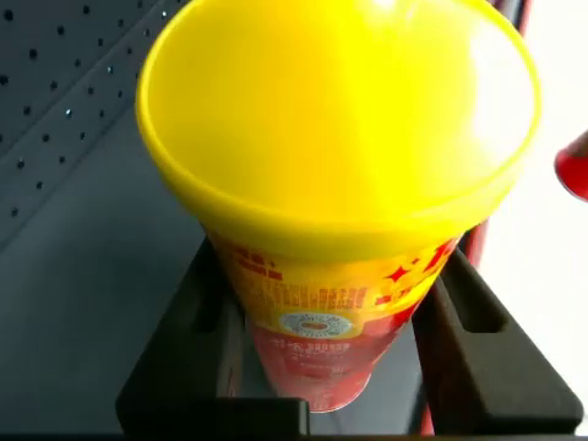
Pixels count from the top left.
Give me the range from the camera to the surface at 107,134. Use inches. Depth: 13.1 in.
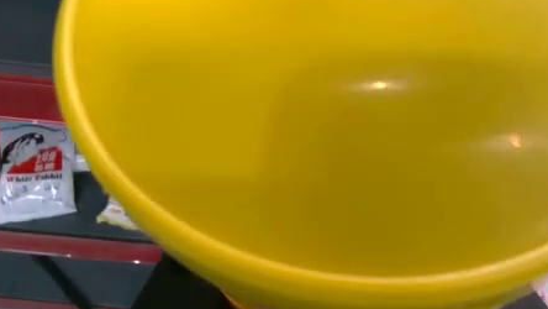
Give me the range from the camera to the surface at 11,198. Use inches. Depth: 27.0 in.
